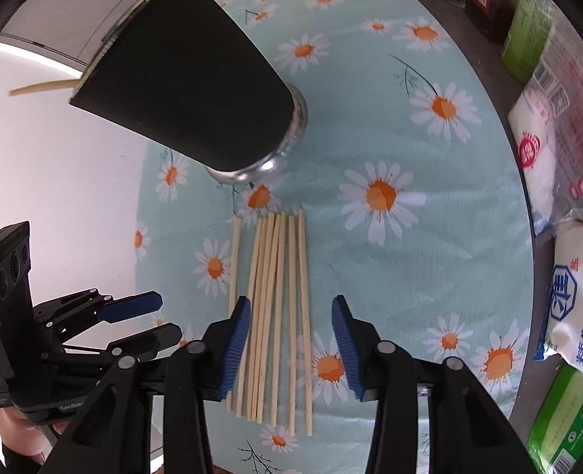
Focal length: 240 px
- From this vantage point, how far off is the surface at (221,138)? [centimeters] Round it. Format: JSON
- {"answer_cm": 15}
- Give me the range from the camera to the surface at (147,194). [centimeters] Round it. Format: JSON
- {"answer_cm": 28}
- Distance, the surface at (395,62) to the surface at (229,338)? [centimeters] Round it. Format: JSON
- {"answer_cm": 25}
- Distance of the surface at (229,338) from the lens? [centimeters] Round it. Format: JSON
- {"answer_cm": 9}
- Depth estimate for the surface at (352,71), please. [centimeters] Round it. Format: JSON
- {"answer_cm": 18}
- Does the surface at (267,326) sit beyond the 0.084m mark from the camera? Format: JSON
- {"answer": true}
